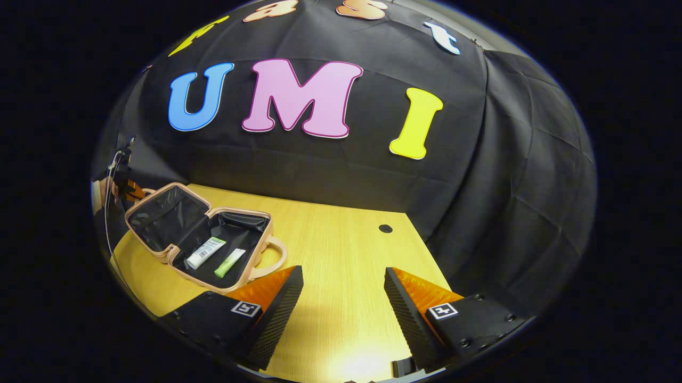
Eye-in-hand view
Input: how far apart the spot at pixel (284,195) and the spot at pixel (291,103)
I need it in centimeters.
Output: 40.4
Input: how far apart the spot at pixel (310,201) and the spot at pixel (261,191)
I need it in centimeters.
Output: 21.1
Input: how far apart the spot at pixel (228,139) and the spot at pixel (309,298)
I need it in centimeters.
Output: 62.9
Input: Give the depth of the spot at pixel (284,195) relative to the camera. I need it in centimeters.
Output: 67.3
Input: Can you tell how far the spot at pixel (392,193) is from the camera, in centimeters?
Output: 69.8
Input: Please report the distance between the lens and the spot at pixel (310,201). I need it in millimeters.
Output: 701
